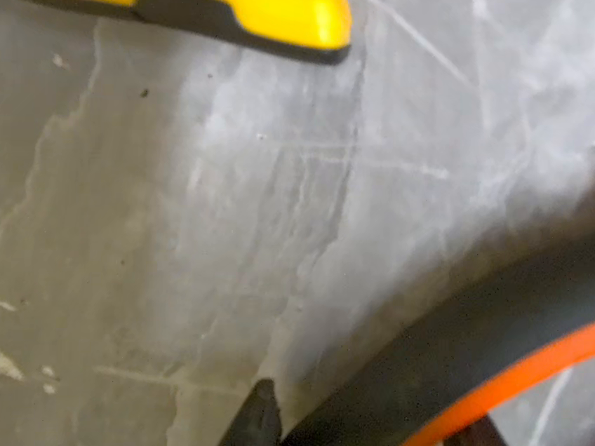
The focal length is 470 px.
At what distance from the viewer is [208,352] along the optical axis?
11.1cm

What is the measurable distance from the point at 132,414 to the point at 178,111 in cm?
7.0

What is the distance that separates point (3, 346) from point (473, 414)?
0.358 ft

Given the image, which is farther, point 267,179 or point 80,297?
point 80,297

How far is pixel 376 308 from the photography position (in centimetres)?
9.5

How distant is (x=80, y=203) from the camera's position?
0.348ft

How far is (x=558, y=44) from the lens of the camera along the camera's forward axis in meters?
0.068

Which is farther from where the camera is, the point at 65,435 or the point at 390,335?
the point at 65,435

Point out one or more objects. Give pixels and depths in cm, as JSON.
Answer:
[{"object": "orange pliers", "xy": [513, 337], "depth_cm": 7.0}]

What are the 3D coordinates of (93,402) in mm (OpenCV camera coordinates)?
(-47, 38, 126)

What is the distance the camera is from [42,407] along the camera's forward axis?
0.131 m

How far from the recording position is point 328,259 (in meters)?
0.094

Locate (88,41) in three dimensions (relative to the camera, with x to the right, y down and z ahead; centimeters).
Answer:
(-4.0, -3.3, 9.2)

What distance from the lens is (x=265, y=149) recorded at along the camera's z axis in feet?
0.293

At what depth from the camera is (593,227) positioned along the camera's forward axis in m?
0.078

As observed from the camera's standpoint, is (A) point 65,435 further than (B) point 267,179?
Yes

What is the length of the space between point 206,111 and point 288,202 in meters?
0.022

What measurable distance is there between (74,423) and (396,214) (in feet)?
0.311
